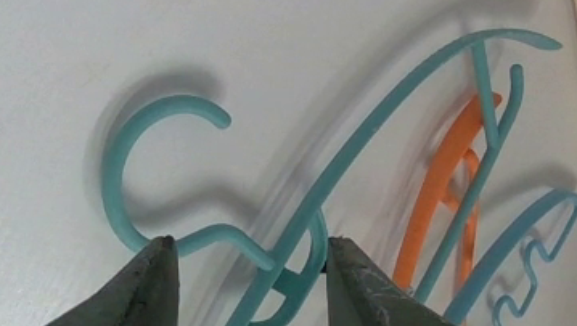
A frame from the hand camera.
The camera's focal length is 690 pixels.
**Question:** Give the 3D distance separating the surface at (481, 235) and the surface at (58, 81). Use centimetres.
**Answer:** approx 29.5 centimetres

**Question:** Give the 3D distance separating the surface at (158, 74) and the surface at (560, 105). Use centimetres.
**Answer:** approx 31.9 centimetres

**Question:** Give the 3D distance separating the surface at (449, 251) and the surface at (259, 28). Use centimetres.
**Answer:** approx 18.8 centimetres

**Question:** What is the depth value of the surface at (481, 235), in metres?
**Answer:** I'd say 0.427 metres.

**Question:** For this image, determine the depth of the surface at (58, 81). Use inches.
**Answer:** 8.3 inches or so.

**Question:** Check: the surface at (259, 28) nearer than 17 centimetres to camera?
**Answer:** no

